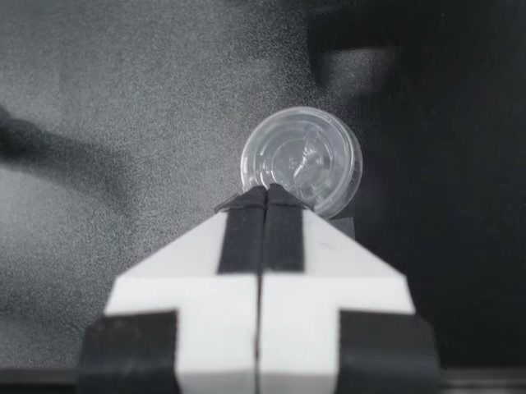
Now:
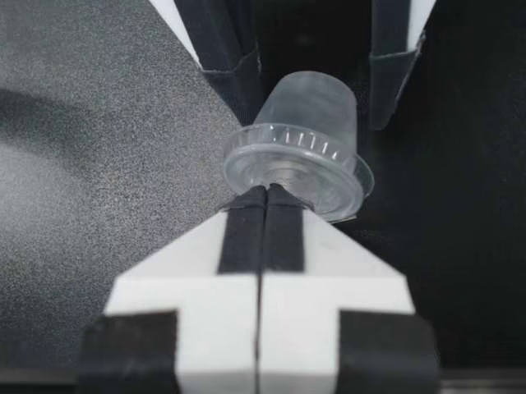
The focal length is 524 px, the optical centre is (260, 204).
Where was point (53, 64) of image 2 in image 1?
[100, 116]
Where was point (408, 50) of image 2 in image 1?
moved
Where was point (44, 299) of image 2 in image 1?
[87, 317]
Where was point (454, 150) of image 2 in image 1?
[438, 204]
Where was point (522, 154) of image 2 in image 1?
[491, 210]
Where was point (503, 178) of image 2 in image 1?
[476, 229]
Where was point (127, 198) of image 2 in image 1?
[163, 233]
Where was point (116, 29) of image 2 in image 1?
[156, 89]
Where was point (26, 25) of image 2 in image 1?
[77, 80]
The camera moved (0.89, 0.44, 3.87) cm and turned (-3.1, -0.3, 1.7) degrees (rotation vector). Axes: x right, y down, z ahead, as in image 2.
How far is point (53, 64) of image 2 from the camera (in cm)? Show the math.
In image 1: (100, 116)
Lens distortion: small
Corrected for the turn = (100, 116) rotated by (3.1, 0.3, -1.7) degrees = (98, 92)
Shift in x = 98 - 53 = 45 px
Pixels from centre = 98 - 260 = -162 px
Depth = (focal length · move right - pixels from centre · move ahead) / shift = (524 · 0.89 - (-162) · 3.87) / 45 = (466.36 - (-626.94)) / 45 = 1093.3 / 45 = 24.3 cm
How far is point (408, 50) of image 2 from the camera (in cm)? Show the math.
In image 1: it moved, so can't triangulate
Depth ≈ 13.1 cm
